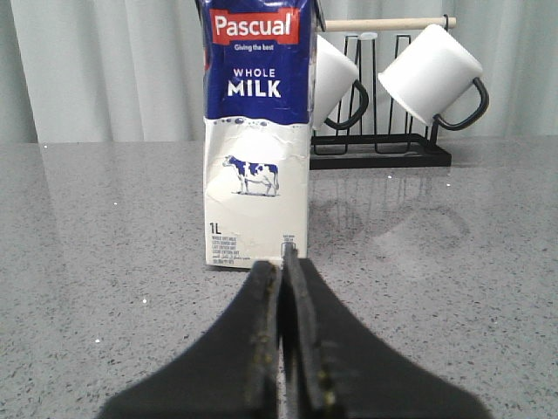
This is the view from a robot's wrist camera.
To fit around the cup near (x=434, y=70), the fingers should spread 117 mm.
